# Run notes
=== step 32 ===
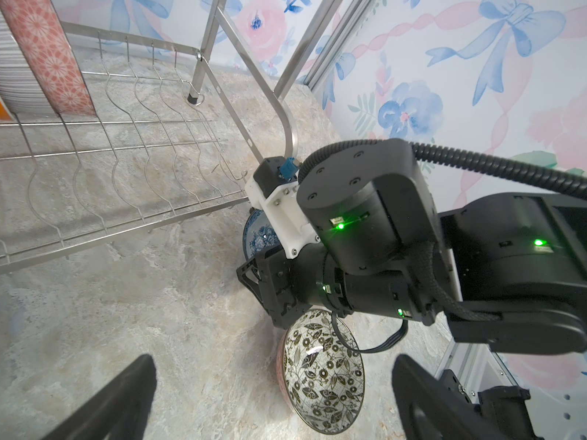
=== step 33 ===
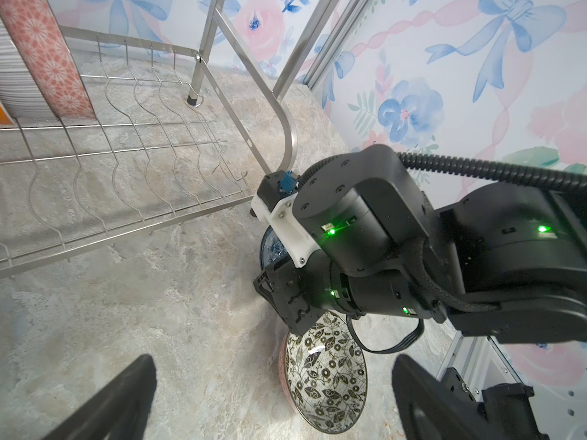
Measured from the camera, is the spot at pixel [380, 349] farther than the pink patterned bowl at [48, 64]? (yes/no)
Yes

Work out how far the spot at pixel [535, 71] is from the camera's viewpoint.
482 millimetres

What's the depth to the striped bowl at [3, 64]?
175 millimetres

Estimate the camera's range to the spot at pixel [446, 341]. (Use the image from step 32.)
531 millimetres

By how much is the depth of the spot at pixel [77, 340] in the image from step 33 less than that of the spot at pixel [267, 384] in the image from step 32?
77 millimetres

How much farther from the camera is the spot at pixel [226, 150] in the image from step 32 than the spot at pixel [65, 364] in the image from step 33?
231 millimetres

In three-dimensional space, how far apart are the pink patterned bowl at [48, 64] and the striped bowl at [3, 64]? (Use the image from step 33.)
28 millimetres

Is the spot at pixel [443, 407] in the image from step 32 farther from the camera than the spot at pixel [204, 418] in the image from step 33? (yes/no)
No

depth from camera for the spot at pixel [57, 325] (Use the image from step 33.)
210 millimetres

